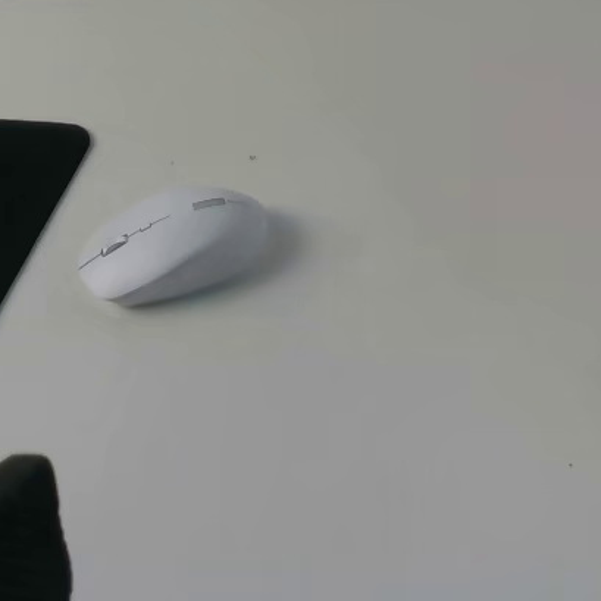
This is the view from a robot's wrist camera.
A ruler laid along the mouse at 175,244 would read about 10.6 centimetres.
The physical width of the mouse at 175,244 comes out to 5.8 centimetres.
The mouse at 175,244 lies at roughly 46.7 centimetres from the camera.
